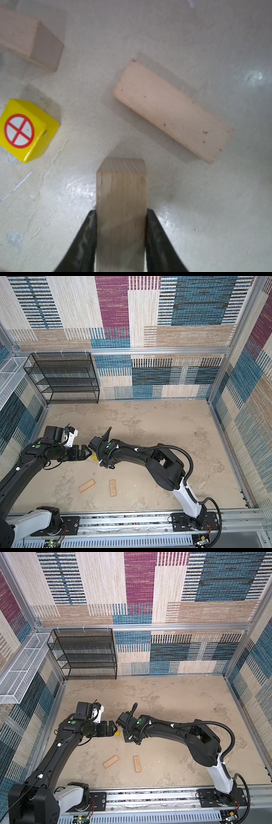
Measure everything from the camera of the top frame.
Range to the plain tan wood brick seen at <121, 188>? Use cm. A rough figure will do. Roughly 8 cm from the viewpoint.
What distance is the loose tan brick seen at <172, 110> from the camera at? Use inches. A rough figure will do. 4 in.
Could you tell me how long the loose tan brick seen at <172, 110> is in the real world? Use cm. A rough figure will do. 7 cm, roughly.
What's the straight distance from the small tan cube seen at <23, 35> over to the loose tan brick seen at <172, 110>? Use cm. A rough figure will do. It comes to 9 cm.
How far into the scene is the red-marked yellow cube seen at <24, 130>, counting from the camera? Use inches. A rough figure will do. It's roughly 4 in from the lens.
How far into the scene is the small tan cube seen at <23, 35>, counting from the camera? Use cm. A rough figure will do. I'd say 8 cm.
